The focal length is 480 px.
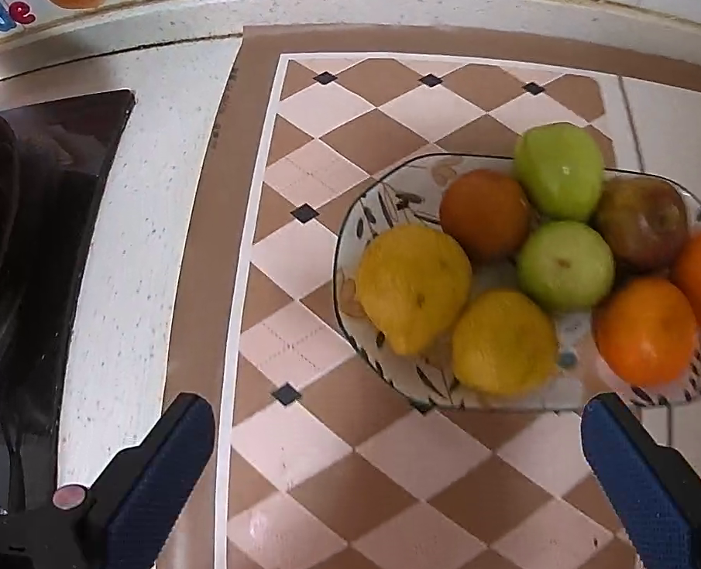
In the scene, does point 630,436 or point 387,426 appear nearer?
point 630,436

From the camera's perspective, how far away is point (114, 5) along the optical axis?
0.344 m

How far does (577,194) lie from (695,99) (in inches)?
9.05

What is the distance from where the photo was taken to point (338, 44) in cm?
35.8

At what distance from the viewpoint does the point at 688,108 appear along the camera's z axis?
1.038ft

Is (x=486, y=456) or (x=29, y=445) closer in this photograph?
(x=486, y=456)

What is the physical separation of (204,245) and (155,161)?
91mm

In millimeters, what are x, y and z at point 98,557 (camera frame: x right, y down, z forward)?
(-44, 47, 64)

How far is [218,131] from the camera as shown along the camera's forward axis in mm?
339

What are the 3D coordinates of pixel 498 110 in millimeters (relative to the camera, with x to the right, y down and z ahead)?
(110, -131, 327)

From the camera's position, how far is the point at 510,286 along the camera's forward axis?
0.868ft

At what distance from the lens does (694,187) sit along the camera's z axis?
29.5 centimetres

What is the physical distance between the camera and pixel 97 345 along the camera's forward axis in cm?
30.2

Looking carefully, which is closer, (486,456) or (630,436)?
(630,436)

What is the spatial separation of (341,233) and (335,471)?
0.141 m

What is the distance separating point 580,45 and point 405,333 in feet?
1.006

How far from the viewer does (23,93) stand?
39.1cm
